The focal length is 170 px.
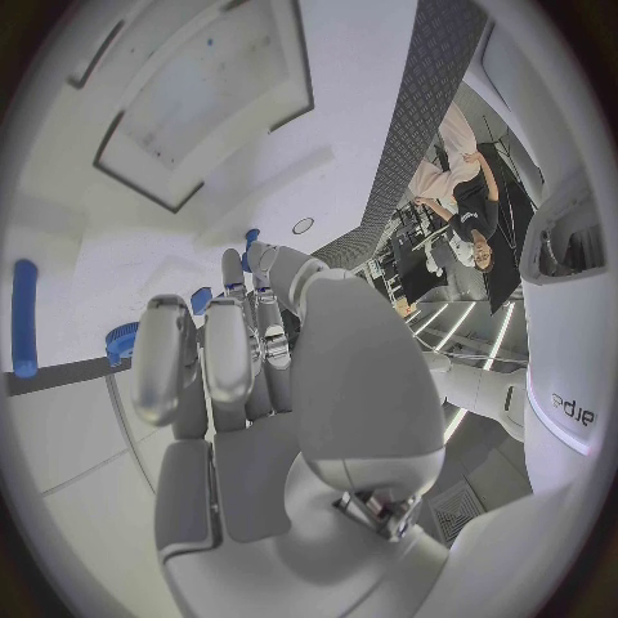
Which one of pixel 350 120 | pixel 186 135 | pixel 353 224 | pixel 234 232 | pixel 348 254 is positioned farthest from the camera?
pixel 348 254

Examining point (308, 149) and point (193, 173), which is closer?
point (193, 173)

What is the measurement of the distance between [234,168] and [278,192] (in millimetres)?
38

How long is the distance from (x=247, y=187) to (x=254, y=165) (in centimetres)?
1.3

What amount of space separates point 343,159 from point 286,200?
48 millimetres

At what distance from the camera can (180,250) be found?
10.0cm

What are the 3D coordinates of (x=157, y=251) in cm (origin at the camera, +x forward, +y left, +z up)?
(8.8, 9.5, 3.0)

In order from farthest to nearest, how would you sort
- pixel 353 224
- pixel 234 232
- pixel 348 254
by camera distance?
1. pixel 348 254
2. pixel 353 224
3. pixel 234 232

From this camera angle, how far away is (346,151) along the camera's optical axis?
9.9cm

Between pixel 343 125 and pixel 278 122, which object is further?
pixel 343 125

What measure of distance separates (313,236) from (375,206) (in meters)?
0.10

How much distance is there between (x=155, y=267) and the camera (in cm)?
9.7

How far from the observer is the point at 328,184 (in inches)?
4.91

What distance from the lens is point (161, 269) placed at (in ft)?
0.34

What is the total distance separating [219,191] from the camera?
0.08 metres

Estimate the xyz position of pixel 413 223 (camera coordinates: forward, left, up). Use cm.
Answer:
(186.1, -142.5, 87.6)

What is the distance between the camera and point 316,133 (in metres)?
0.08

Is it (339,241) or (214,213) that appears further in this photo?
(339,241)

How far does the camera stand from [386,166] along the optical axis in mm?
137

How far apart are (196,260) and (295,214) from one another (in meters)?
0.09

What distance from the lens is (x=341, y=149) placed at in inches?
3.80

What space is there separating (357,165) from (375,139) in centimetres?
2.3

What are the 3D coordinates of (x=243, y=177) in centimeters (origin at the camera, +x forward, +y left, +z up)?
(7.9, 3.1, 5.6)
